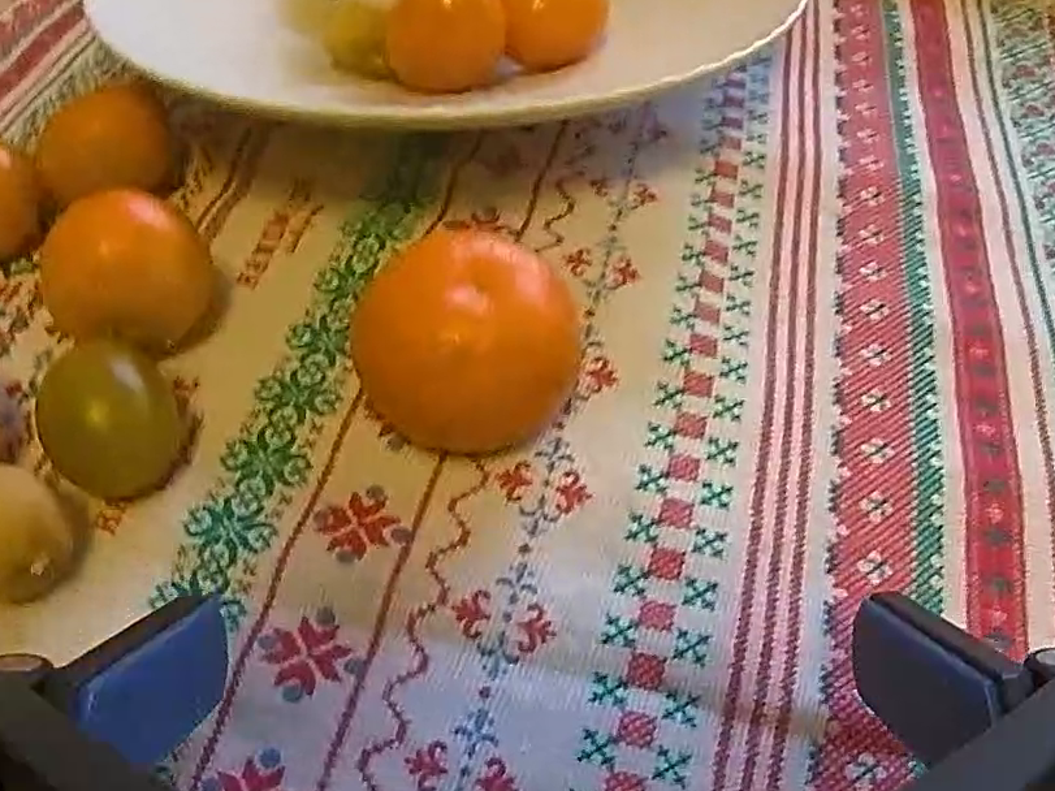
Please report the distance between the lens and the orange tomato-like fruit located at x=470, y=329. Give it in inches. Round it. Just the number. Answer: 7
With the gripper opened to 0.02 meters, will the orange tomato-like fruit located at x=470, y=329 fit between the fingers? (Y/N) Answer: N
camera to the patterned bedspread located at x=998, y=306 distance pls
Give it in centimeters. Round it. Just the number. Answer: 23
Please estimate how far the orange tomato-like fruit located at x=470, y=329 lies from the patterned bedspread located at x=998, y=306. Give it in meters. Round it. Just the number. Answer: 0.15
